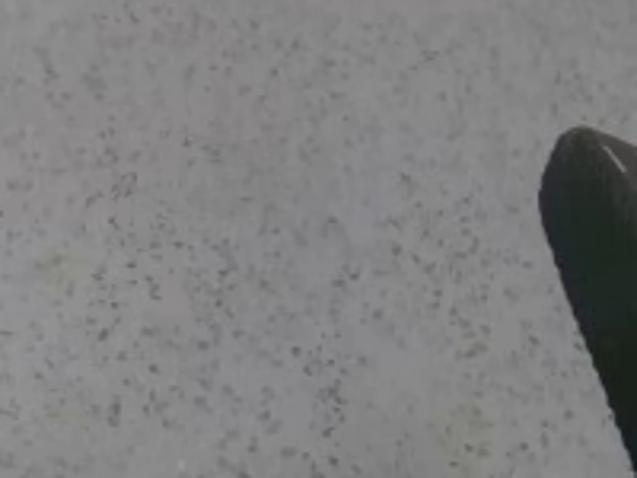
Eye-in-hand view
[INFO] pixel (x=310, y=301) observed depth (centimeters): 34.3
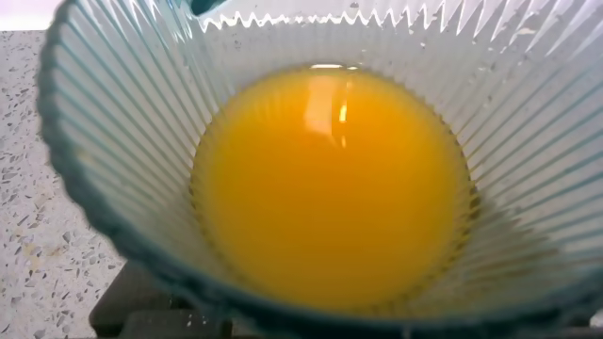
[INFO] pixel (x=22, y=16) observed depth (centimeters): 20.6
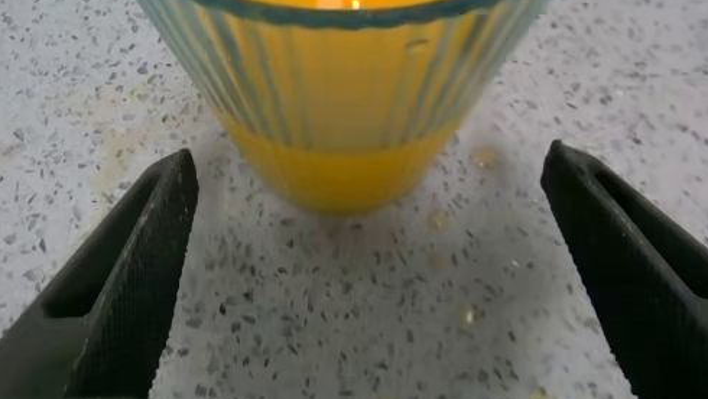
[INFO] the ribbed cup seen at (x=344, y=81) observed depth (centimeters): 6.9
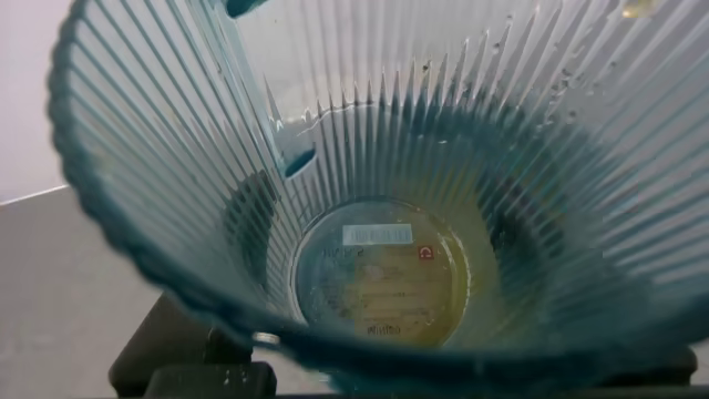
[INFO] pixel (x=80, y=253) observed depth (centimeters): 52.4
